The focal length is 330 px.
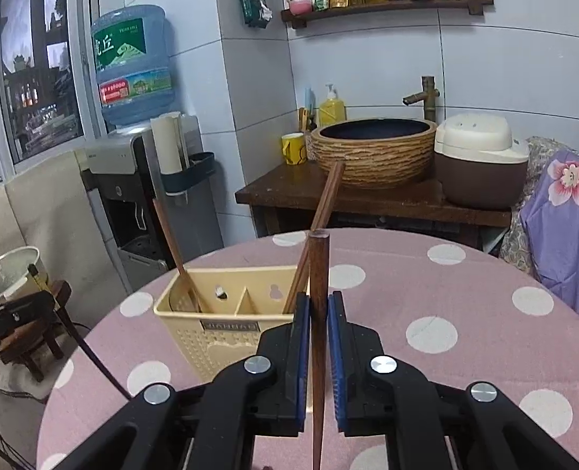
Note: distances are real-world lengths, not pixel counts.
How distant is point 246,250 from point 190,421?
0.605 meters

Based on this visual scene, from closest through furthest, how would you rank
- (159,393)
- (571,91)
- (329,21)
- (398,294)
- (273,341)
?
(159,393) < (273,341) < (398,294) < (571,91) < (329,21)

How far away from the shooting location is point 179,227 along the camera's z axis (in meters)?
1.038

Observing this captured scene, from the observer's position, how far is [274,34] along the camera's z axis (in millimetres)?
1054

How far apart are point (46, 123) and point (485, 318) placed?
4.450 feet

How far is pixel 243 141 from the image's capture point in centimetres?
102.1

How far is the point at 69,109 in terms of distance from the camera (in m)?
0.940

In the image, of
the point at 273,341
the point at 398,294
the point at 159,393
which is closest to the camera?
the point at 159,393

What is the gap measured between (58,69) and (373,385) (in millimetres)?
1336

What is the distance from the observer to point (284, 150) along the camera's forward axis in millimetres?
1177

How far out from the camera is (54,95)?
0.880m

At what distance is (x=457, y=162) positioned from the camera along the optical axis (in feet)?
2.039

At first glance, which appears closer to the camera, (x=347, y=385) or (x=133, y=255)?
(x=347, y=385)

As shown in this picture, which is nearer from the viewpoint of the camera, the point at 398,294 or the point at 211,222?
the point at 398,294

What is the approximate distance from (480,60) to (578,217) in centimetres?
65.3

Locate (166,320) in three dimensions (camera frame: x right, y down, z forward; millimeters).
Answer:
(-113, 78, 276)

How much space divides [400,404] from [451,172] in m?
0.698

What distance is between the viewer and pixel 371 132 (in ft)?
3.412

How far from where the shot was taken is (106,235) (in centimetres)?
111.5

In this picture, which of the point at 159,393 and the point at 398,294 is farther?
the point at 398,294

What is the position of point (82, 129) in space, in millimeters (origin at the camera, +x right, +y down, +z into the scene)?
(-780, -375, 990)

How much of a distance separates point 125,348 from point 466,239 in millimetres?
777

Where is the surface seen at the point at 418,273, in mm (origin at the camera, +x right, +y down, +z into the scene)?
(211, 65, 505)
